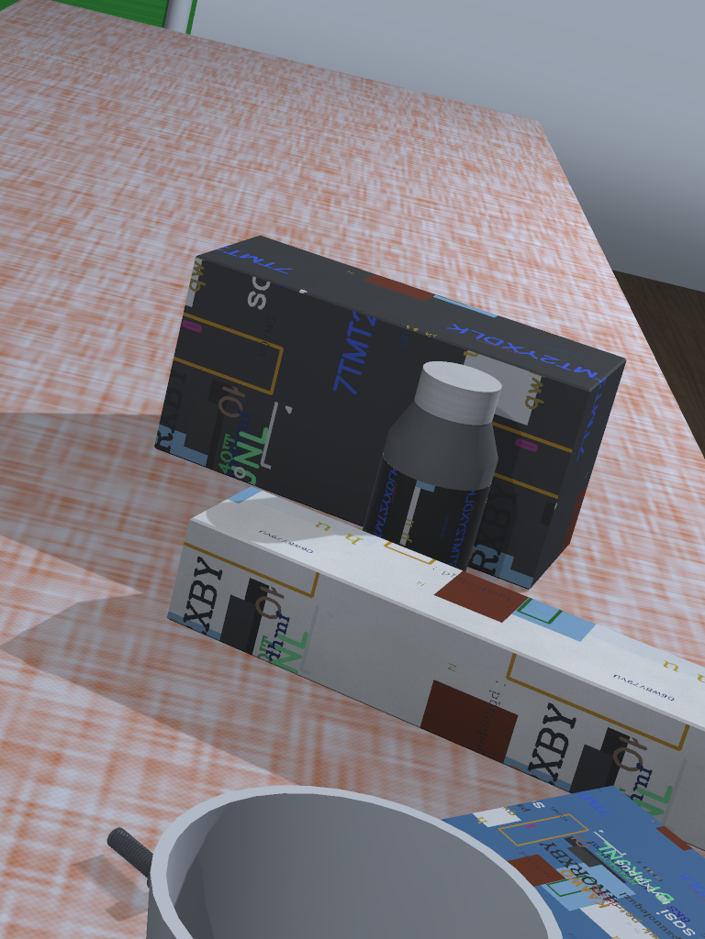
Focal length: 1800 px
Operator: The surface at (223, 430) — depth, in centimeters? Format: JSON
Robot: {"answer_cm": 75.7}
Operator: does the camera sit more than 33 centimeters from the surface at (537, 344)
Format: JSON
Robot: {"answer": true}
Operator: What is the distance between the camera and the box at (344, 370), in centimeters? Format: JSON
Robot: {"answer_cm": 73.0}
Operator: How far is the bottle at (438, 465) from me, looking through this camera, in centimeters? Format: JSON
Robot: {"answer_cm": 65.3}
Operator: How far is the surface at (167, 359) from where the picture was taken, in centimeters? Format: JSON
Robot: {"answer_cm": 88.8}
